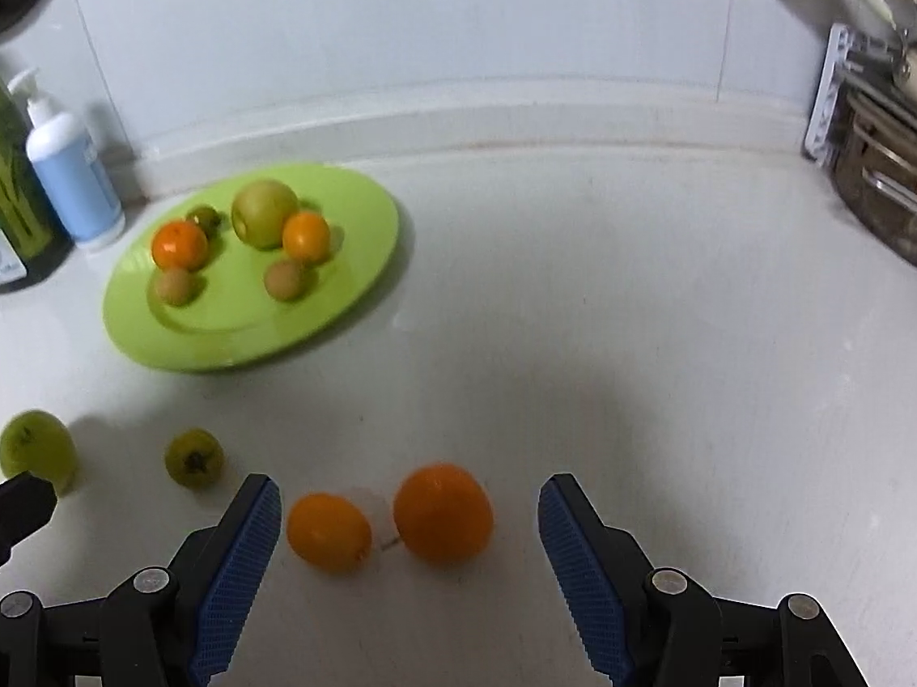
Input: I need the width of the small orange at column 440, row 504. Round it.
Output: 4 cm
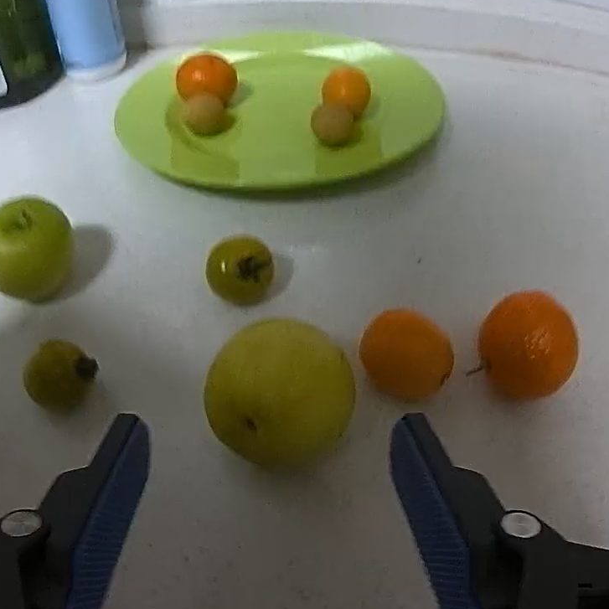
Input: I need the width of the yellow-green fruit at column 278, row 397. Round it.
Output: 5 cm
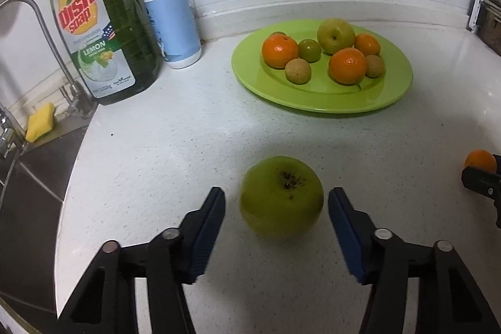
Input: I need the width of the green apple at column 282, row 191. Round it.
Output: 4 cm
